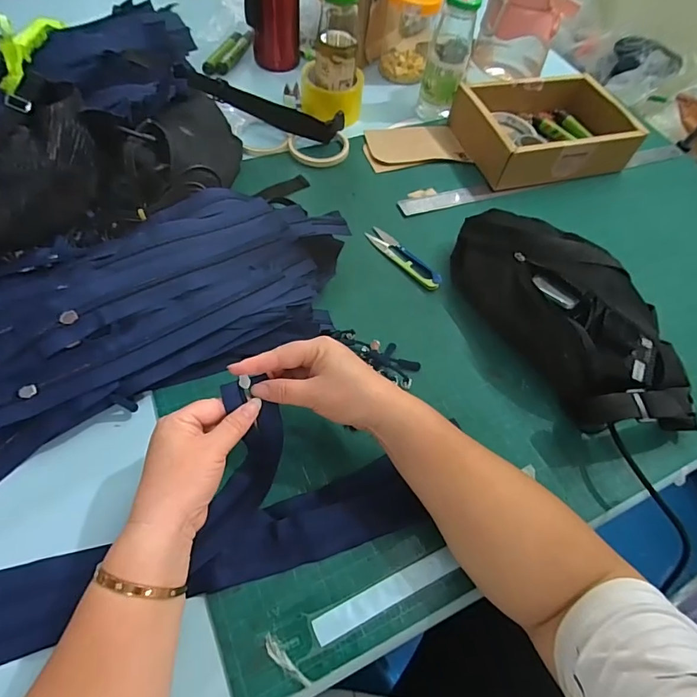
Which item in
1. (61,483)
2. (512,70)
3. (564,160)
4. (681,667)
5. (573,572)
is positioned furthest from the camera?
(512,70)

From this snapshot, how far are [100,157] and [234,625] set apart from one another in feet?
1.765

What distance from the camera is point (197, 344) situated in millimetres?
435

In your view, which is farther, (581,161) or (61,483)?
(581,161)

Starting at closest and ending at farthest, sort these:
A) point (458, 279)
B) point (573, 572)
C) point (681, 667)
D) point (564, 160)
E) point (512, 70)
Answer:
point (681, 667)
point (573, 572)
point (458, 279)
point (564, 160)
point (512, 70)

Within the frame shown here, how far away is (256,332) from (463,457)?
240 millimetres

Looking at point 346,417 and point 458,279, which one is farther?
point 458,279

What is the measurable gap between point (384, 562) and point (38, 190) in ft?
1.621

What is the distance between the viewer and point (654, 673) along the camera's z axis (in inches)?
9.67

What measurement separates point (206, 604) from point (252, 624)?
0.133 feet

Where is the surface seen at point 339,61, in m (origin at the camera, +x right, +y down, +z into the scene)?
(-0.012, -0.407, 0.617)

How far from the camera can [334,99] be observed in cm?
66.6

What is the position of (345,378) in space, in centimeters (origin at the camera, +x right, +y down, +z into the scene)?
(-0.3, 2.4, 34.8)

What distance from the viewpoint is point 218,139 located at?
55.1cm

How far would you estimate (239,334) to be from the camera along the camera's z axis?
0.450 meters

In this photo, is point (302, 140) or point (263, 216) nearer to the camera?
point (263, 216)

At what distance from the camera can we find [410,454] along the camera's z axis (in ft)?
1.173

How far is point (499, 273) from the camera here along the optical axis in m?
0.488

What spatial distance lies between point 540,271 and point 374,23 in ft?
1.783

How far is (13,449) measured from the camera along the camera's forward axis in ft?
1.257

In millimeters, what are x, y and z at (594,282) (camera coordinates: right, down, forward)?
(263, -71, 466)

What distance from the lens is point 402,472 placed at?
1.222 ft
